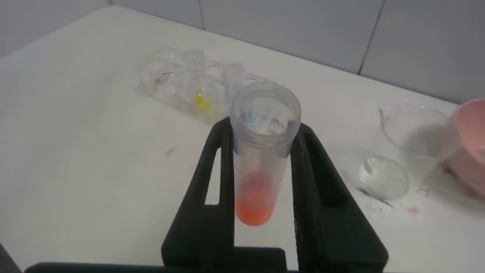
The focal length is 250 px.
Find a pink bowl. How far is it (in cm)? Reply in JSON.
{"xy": [465, 162], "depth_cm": 29.2}
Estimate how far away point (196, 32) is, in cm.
64.7
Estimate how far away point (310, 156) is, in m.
0.099
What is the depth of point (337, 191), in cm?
8.3
